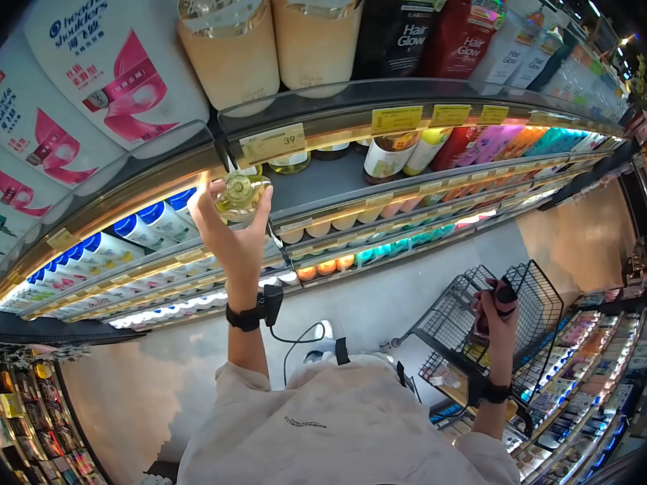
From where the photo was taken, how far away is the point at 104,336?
3.093 feet

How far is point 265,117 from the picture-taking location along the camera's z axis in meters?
0.219

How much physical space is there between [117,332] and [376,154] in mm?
1703

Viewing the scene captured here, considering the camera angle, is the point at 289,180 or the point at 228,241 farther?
the point at 289,180

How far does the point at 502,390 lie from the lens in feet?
0.983

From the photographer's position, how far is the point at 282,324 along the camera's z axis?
1542 millimetres

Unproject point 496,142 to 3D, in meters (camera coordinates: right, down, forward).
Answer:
(0.393, -0.230, 0.432)

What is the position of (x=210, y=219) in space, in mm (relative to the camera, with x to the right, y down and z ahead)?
(-133, -28, 272)

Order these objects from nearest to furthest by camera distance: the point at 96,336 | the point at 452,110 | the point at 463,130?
the point at 452,110 → the point at 463,130 → the point at 96,336

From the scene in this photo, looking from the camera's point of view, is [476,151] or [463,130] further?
[476,151]

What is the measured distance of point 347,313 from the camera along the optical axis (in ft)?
4.961

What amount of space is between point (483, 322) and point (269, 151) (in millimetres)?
428

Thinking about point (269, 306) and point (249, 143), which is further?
point (269, 306)

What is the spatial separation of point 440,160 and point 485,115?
212 mm

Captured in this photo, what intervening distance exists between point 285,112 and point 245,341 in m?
0.320

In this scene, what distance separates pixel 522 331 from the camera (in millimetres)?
851

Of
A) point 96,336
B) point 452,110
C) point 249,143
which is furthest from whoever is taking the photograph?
point 96,336

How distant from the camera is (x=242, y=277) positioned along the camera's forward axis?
0.321 meters

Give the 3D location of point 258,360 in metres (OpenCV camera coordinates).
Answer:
(-0.108, 0.198, 0.374)

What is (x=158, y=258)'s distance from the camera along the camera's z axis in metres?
0.458

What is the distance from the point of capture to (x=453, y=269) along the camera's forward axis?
1.608 meters

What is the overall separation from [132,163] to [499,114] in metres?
0.497

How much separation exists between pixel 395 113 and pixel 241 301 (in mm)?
315
